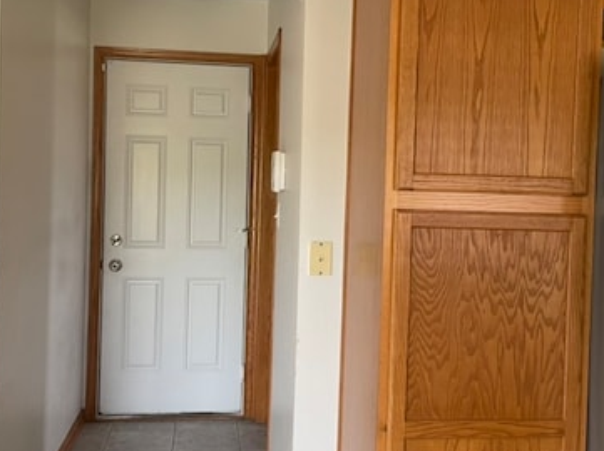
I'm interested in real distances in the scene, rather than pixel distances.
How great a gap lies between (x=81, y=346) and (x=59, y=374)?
52 cm

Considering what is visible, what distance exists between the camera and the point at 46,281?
9.94 feet

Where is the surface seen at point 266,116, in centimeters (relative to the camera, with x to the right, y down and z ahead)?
(-19, -59, 392)

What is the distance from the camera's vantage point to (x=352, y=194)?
2.30 m

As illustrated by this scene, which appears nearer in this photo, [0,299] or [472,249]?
[472,249]

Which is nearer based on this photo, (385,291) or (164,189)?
(385,291)

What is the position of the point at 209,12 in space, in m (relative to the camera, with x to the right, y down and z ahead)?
(-0.49, -1.14, 3.90)

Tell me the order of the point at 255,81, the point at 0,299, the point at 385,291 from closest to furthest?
the point at 385,291, the point at 0,299, the point at 255,81

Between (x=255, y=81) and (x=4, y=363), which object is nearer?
(x=4, y=363)

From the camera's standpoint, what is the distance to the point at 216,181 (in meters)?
4.02

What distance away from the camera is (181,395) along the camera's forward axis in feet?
13.4

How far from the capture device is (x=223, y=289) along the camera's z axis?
13.4 ft

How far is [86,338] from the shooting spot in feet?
13.0

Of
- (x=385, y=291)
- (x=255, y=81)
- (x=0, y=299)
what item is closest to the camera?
(x=385, y=291)

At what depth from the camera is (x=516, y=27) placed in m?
1.80

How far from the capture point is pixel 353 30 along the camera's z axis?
7.65 feet

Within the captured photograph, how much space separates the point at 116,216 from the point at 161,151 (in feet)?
1.40

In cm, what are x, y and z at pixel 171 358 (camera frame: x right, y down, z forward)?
(-71, 73, 407)

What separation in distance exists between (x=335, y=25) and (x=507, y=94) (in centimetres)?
76

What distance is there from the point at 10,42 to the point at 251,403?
94.5 inches

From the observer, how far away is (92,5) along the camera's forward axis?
381 centimetres

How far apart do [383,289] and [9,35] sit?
147 cm

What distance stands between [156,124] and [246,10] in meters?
0.78
